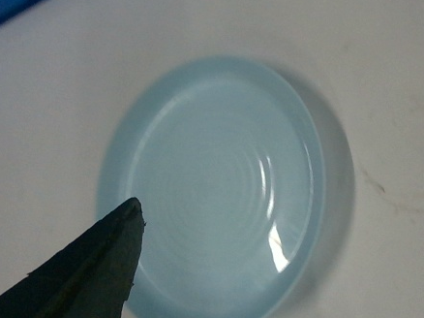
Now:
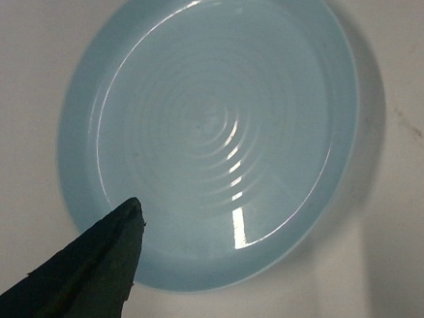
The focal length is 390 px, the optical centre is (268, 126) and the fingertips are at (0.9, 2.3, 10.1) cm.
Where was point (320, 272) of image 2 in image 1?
[314, 315]
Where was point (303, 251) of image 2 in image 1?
[297, 297]
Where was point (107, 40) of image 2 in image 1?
[130, 126]
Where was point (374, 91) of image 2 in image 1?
[343, 155]
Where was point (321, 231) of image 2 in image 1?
[310, 279]
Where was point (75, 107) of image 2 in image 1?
[109, 185]
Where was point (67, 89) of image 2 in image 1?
[101, 172]
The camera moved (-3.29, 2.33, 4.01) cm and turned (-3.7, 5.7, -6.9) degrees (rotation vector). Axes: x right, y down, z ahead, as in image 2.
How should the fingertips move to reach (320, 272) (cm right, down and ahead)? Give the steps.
In image 1: (314, 315)
Lens distortion: small
With the camera's turn undone = (314, 315) rotated by (3.7, -5.7, 6.9) degrees = (254, 286)
Shift in x = 254 − 320 = -66 px
Pixels from centre = 254 − 268 = -14 px
Depth = (focal length × move right − pixels from centre × move ahead) ÷ shift = (390 × (-3.29) − (-14) × 4.01) ÷ (-66) = (-1283.1 − (-56.14)) ÷ (-66) = -1226.96 ÷ (-66) = 18.6 cm
Right of the camera = (x − centre x) × depth ÷ focal length = (320 − 268) × 18.6 ÷ 390 = 2.5 cm
Down from the camera = (y − centre y) × depth ÷ focal length = (272 − 126) × 18.6 ÷ 390 = 7.0 cm
Offset = (right, down, depth) − fingertips = (2.5, 7.0, 18.6) − (0.9, 2.3, 10.1) = (1.6, 4.7, 8.5) cm
If I closed now, would that point be between the fingertips? no
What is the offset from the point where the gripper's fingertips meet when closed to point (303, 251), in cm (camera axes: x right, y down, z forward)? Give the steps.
In image 1: (297, 297)
Lens distortion: small
With the camera's turn undone = (297, 297) rotated by (3.7, -5.7, 6.9) degrees = (239, 268)
Shift in x = 239 − 303 = -64 px
Pixels from centre = 239 − 268 = -29 px
Depth = (focal length × move right − pixels from centre × move ahead) ÷ shift = (390 × (-3.29) − (-29) × 4.01) ÷ (-64) = (-1283.1 − (-116.29)) ÷ (-64) = -1166.81 ÷ (-64) = 18.2 cm
Right of the camera = (x − centre x) × depth ÷ focal length = (303 − 268) × 18.2 ÷ 390 = 1.6 cm
Down from the camera = (y − centre y) × depth ÷ focal length = (251 − 126) × 18.2 ÷ 390 = 5.8 cm
Offset = (right, down, depth) − fingertips = (1.6, 5.8, 18.2) − (0.9, 2.3, 10.1) = (0.7, 3.5, 8.1) cm
If I closed now, would that point be between the fingertips? no
